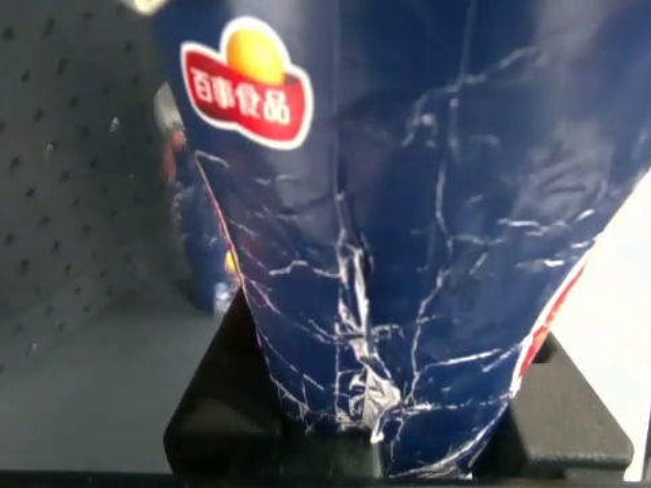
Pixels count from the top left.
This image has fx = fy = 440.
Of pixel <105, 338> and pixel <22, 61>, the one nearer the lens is pixel <22, 61>.
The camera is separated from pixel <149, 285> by 431 millimeters.
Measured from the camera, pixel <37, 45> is 269 millimeters away.
